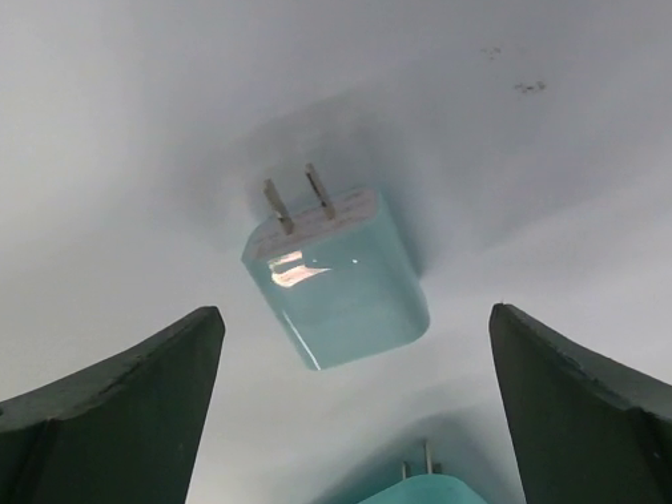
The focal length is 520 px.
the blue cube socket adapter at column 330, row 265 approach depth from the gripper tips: 0.8 centimetres
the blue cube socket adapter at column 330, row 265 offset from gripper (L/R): left 0.6 centimetres
